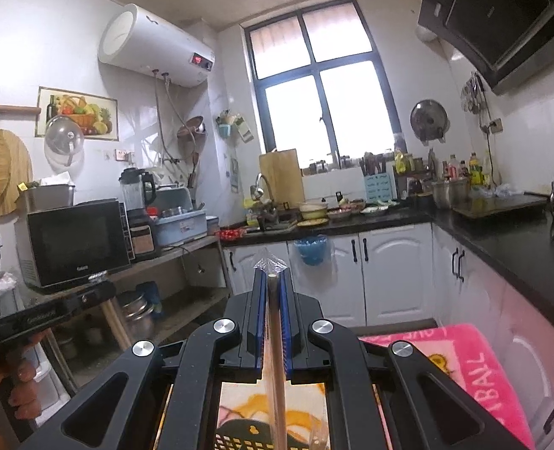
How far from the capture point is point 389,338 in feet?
1.87

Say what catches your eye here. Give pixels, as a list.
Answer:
- basket (249, 448)

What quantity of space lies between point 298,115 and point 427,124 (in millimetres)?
1045

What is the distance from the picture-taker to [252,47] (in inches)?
81.73

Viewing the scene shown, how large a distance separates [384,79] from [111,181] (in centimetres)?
206.5

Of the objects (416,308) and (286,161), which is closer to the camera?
(416,308)

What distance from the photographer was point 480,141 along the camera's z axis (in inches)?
49.24

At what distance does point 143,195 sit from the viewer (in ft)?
3.71

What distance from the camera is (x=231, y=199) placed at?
2.00m

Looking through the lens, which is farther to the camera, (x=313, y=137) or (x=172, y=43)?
(x=313, y=137)

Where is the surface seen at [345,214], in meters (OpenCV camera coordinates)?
(0.421, -0.063, 1.558)

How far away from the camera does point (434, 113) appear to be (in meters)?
1.46

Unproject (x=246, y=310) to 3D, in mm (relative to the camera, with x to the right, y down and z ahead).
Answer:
(-11, 31, 89)

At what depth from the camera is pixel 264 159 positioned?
6.592ft

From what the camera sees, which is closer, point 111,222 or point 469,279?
point 469,279

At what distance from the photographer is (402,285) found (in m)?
1.29

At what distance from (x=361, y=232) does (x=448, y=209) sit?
19.27 inches

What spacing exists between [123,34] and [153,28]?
18.6 cm
